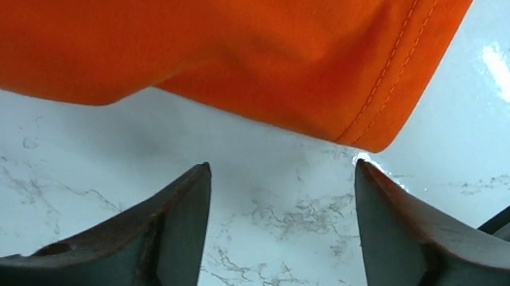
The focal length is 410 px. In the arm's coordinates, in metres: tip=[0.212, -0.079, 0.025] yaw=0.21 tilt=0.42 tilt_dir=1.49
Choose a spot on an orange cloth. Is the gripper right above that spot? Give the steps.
Orange cloth: pixel (295, 0)
Going straight down, the gripper lands at: (276, 144)
Gap right in the image ~ 0.007 m
Gap up in the image ~ 0.059 m
Image right, in the arm's axes = (cos(yaw), sin(yaw)) = (cos(0.21), sin(0.21)) = (0.978, 0.208)
Image up, in the arm's axes = (-sin(yaw), cos(yaw)) = (-0.208, 0.978)
Move = gap right * image right + gap up * image up = 0.007 * (0.978, 0.208) + 0.059 * (-0.208, 0.978) = (-0.005, 0.059) m
Goal = tip + move = (0.212, -0.079) + (-0.005, 0.059) = (0.207, -0.020) m
Length of the move = sqrt((-0.005)**2 + 0.059**2) = 0.059 m
Lined up (within 0.02 m)? 0.059 >= 0.02, so no
